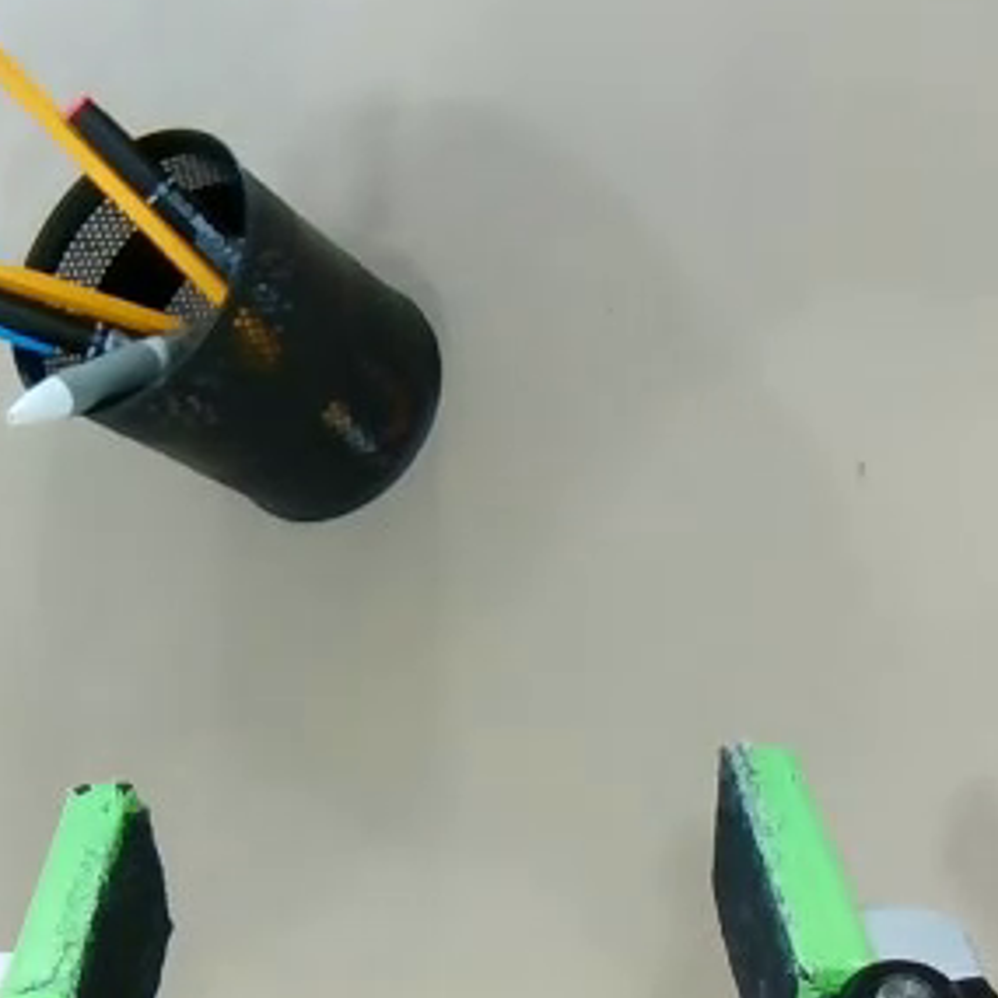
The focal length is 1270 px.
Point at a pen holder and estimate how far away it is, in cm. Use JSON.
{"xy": [295, 397], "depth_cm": 33.0}
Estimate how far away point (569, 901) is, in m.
0.316
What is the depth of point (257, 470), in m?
0.350
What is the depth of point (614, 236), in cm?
36.2
